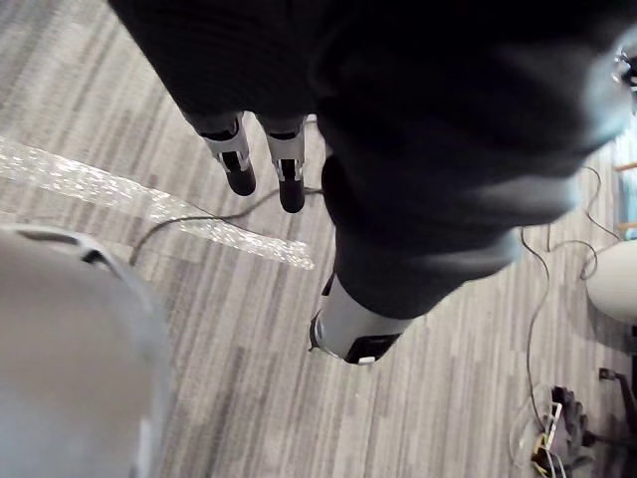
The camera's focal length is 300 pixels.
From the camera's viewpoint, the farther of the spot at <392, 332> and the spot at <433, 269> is the spot at <392, 332>.
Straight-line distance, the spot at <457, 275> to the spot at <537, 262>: 150.7 cm.
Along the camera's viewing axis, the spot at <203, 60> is 7.2 cm out.
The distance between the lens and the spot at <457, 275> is 7.3 cm.
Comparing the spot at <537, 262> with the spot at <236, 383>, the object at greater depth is the spot at <537, 262>.
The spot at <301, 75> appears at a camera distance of 7.0 cm.
